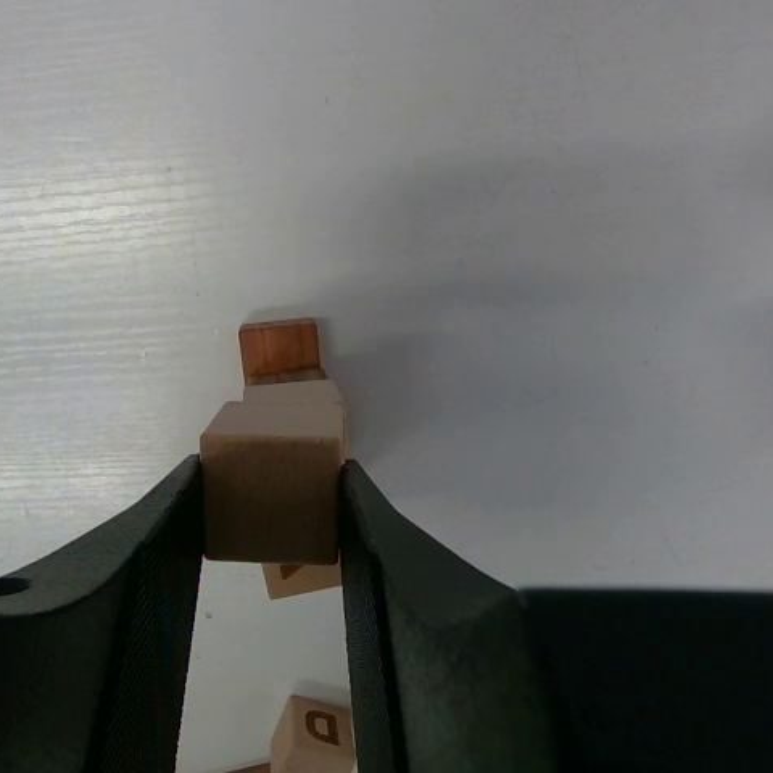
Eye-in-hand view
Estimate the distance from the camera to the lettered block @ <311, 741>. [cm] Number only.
27.5
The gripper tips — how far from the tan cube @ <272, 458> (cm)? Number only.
1.3
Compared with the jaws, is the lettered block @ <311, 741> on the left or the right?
right
